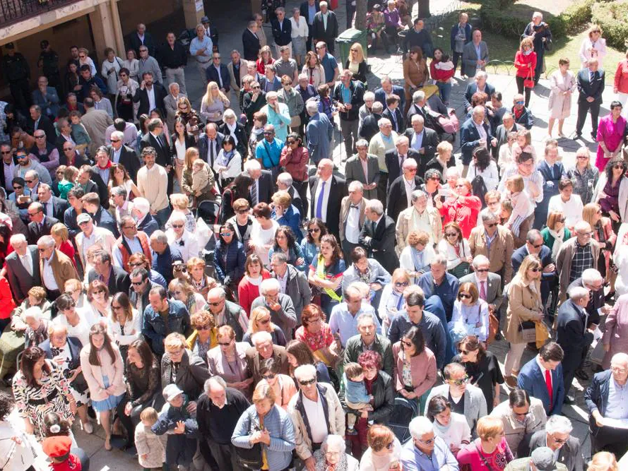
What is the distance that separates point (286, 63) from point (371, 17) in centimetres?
598

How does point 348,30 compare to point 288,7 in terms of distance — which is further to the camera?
point 288,7

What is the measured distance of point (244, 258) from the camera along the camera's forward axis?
8.79 metres

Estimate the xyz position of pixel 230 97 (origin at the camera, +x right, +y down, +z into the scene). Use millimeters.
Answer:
(-1850, -3073, 16855)

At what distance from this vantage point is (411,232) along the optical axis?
26.9 feet

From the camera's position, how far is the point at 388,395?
6720 mm

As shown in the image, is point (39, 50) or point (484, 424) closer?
point (484, 424)

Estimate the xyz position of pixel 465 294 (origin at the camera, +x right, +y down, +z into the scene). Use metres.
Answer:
(1.47, 0.57, 7.34)

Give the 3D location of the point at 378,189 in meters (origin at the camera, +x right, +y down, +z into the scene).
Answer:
(0.92, -0.65, 10.75)

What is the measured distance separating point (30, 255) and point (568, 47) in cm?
1606

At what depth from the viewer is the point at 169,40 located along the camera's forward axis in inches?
610

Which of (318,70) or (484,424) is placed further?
(318,70)

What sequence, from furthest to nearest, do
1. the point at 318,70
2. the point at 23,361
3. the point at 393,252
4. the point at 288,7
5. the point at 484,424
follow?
the point at 288,7 > the point at 318,70 > the point at 393,252 > the point at 23,361 > the point at 484,424

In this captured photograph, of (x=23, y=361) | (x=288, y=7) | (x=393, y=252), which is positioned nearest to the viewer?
(x=23, y=361)

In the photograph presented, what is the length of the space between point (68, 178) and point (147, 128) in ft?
5.10

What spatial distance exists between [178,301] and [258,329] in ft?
3.21

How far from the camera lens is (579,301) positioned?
7436 mm

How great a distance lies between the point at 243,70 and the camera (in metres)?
14.5

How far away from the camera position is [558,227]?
858 cm

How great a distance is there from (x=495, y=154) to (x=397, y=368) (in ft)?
17.6

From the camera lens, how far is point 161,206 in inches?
413

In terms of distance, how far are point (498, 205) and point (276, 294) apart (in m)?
2.90

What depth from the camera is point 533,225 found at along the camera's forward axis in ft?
32.0
